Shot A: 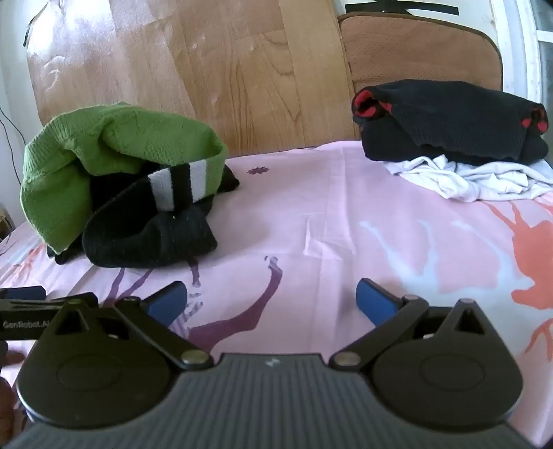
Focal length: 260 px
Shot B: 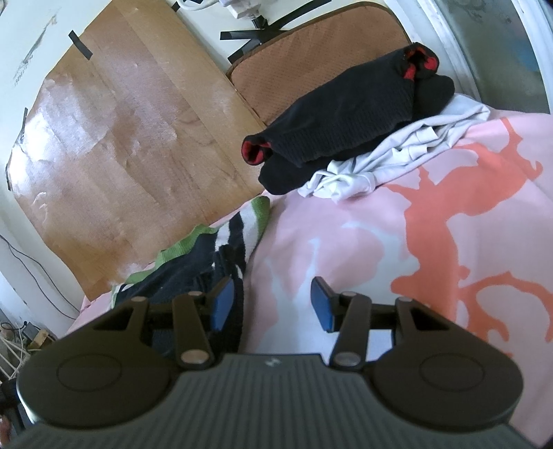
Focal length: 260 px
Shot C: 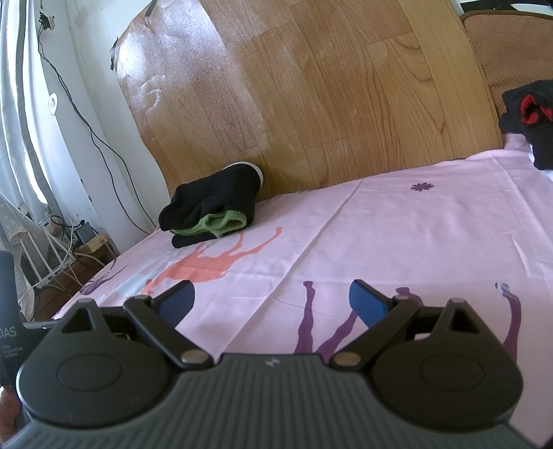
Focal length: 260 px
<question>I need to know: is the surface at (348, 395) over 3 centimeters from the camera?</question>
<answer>Yes</answer>
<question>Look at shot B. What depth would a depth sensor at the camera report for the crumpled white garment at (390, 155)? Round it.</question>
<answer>21 centimeters</answer>
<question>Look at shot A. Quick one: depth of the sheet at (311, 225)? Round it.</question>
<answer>20 centimeters</answer>
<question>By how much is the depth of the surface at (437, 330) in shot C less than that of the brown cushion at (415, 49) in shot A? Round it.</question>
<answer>27 centimeters</answer>
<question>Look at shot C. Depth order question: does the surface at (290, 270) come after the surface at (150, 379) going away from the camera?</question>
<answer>Yes</answer>
